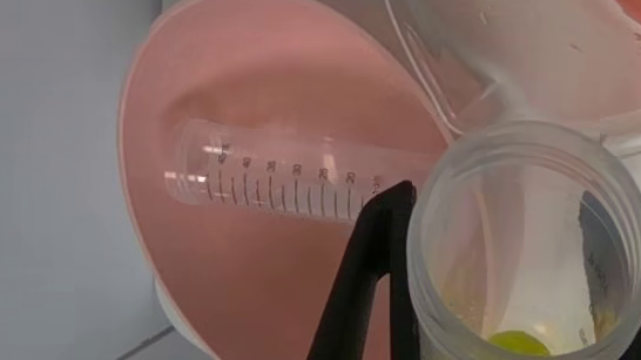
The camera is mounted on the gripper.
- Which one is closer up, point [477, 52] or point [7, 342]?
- Point [477, 52].
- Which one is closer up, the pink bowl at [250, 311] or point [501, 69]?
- Point [501, 69].
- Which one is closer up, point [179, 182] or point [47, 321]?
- Point [179, 182].
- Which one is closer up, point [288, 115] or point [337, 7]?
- Point [337, 7].
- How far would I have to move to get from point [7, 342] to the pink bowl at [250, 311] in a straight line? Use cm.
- About 14 cm.
